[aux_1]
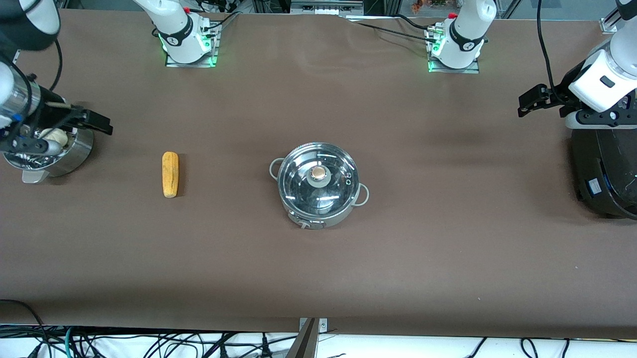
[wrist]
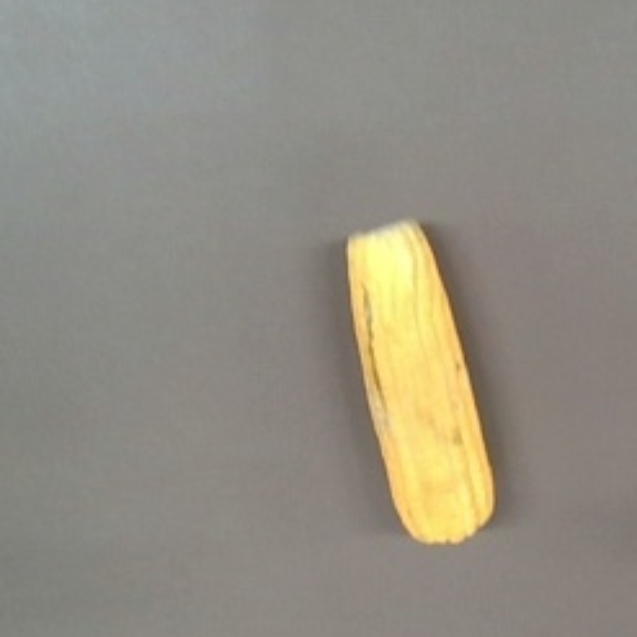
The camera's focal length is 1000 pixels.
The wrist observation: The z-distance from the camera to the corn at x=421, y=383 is 46.1 cm.
